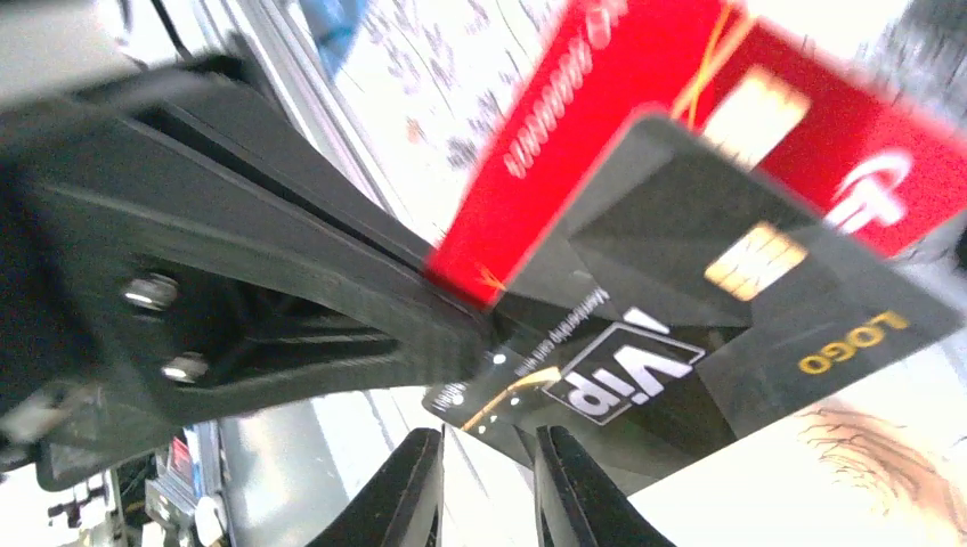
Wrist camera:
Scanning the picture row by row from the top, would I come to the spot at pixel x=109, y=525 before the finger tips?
no
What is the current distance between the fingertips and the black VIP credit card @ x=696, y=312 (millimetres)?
46 millimeters
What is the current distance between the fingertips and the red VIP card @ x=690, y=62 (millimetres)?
74 millimeters
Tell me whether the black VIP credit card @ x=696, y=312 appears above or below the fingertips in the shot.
above
